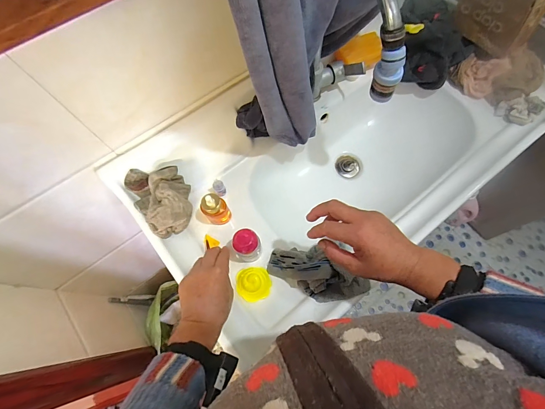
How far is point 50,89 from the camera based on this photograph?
44.3 cm

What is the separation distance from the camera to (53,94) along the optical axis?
0.45 meters

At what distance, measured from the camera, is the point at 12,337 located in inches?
24.60

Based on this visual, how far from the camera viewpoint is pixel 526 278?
121.3cm

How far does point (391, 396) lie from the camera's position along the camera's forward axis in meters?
0.16

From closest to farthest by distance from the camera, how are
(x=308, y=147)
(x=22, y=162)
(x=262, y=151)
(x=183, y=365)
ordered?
(x=183, y=365)
(x=22, y=162)
(x=262, y=151)
(x=308, y=147)

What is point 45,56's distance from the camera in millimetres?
409

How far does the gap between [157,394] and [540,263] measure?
5.173 ft

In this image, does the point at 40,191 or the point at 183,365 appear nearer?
the point at 183,365

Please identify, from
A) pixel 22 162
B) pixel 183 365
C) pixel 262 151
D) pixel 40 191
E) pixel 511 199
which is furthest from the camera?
pixel 511 199

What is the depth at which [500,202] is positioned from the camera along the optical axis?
1127mm

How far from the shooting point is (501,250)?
1.26 m

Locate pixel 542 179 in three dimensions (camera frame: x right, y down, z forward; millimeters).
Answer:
(929, -85, 953)

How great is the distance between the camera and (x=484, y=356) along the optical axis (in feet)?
0.60

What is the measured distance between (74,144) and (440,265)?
57.9 cm

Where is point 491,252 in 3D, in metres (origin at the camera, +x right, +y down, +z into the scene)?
(0.974, 0.213, 1.255)

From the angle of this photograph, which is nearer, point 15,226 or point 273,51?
point 273,51

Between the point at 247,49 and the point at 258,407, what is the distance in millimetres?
356

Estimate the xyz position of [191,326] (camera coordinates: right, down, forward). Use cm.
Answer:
(-11.0, 17.1, 44.3)

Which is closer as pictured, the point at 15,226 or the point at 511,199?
the point at 15,226

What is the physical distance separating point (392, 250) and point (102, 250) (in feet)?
2.34

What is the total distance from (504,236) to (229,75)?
4.499 feet

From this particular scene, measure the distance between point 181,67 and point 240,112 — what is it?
0.488 feet
